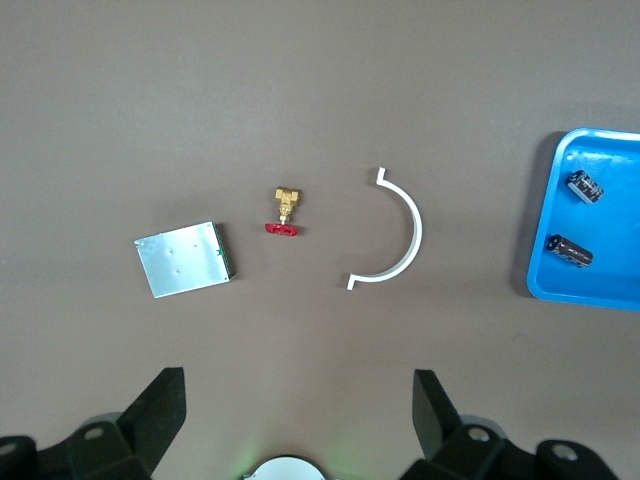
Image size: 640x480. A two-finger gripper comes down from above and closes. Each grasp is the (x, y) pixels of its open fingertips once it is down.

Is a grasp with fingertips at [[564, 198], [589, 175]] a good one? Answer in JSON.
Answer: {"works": true}

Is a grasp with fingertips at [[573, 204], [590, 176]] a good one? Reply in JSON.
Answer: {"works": true}

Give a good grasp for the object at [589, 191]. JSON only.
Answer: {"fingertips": [[562, 163], [592, 209]]}

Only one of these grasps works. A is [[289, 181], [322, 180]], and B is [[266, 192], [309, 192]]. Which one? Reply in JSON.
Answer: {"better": "B", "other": "misses"}

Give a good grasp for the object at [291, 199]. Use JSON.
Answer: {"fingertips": [[274, 235], [294, 185]]}

